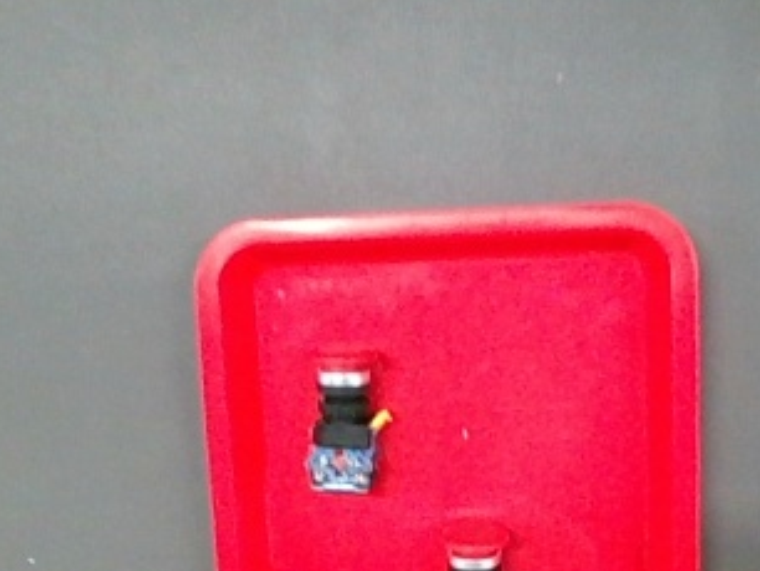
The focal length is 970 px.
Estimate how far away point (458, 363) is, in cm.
53.3
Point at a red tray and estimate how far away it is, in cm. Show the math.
Pixel: (527, 336)
Endpoints: (214, 506), (699, 506)
Apparent size = 699 - 214 = 485 px
True size: about 26.6 cm
Distance = focal length * true size / apparent size = 970 * 26.6 / 485 = 53.2 cm
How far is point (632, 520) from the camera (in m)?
0.54
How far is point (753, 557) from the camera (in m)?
0.54
